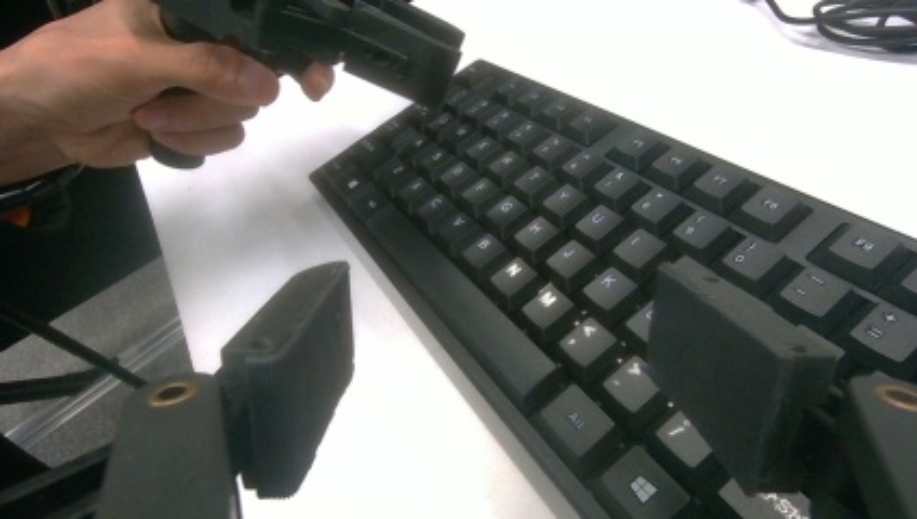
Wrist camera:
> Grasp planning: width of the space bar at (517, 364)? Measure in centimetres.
1.8cm
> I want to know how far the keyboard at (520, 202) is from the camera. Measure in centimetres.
19.5cm
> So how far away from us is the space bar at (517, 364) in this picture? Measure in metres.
0.152m
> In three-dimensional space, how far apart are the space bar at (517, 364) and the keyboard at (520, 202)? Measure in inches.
2.8in
